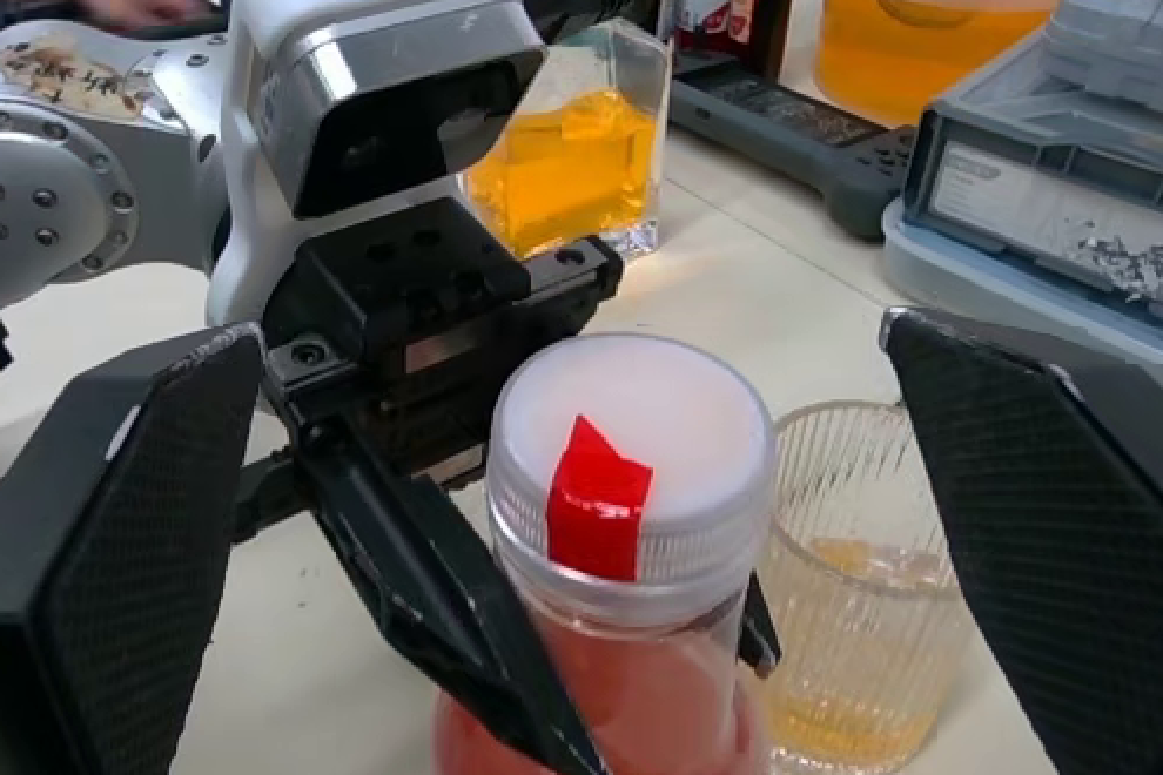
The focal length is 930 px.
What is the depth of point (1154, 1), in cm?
39.3
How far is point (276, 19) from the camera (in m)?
0.14
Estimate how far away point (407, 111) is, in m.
0.15
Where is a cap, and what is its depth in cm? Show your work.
Location: (630, 466)
Opposite edges: (490, 465), (770, 496)
Span in pixels = √((770 − 490)² + (496 − 465)²) = 282 px
Physical span ≈ 3.9 cm
Depth = focal length × physical span / span in pixels = 930 × 3.9 / 282 = 12.9 cm
